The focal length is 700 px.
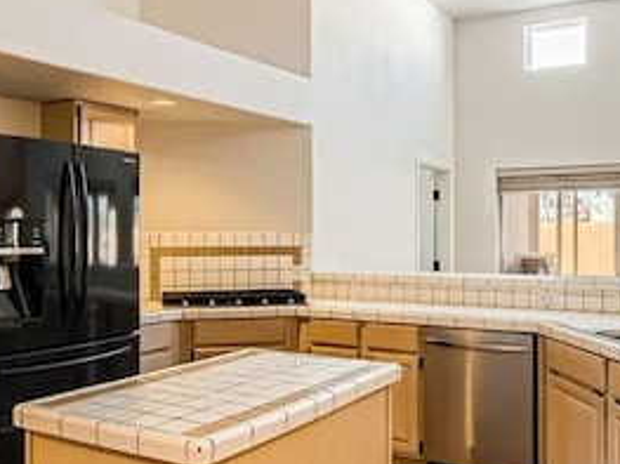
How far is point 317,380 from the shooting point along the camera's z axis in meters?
2.25

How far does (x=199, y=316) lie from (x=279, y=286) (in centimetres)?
74

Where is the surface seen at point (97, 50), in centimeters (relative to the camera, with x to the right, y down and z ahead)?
(-98, -84, 331)

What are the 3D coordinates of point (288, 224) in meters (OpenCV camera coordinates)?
(-0.14, -0.05, 4.84)

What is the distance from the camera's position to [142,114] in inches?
176

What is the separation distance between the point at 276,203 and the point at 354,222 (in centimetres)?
76

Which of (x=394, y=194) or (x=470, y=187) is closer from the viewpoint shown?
(x=394, y=194)

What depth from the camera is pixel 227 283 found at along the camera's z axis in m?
4.85

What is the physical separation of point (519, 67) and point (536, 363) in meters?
4.23

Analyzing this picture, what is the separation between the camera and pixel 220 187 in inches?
194

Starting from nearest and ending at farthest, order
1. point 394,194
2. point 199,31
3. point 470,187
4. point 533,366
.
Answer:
point 533,366
point 199,31
point 394,194
point 470,187

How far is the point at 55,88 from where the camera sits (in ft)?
11.9

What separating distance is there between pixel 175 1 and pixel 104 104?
1091 millimetres

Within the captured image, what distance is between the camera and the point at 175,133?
4.95m

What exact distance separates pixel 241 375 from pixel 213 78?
2132 mm

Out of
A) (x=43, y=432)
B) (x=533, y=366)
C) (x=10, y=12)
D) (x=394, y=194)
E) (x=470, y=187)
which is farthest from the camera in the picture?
(x=470, y=187)

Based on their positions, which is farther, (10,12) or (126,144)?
(126,144)

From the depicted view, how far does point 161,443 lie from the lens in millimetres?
1652

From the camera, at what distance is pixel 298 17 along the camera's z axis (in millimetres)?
4716

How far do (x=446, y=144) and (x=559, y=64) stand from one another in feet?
4.42

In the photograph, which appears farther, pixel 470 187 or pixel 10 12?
pixel 470 187

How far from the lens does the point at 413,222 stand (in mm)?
6297

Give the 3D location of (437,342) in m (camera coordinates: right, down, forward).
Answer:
(0.71, 0.61, 3.81)
